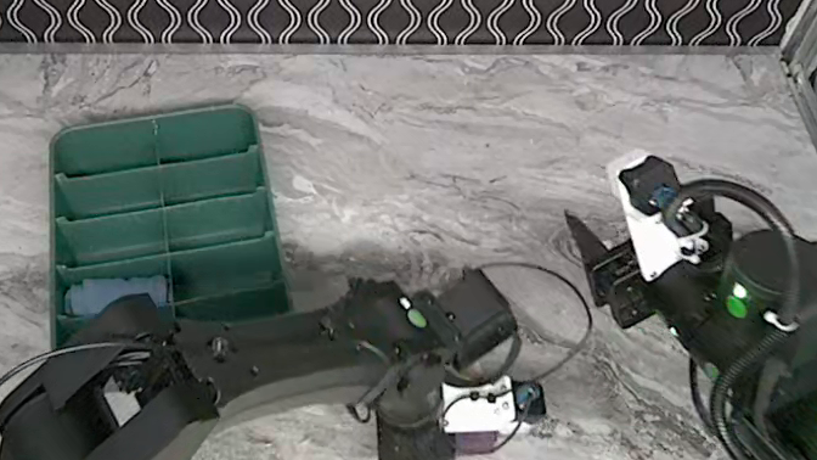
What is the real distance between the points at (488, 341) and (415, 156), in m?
0.414
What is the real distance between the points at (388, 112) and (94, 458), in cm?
73.8
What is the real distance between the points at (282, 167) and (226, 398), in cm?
59.7
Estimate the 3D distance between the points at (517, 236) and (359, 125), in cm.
24.3
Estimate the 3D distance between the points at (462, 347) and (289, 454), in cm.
27.2
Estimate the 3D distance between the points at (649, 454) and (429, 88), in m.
0.520
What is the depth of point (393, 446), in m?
0.788
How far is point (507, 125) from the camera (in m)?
1.157
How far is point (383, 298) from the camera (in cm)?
66.6
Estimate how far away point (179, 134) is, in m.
1.045
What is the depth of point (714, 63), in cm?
121.2
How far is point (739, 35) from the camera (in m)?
1.256
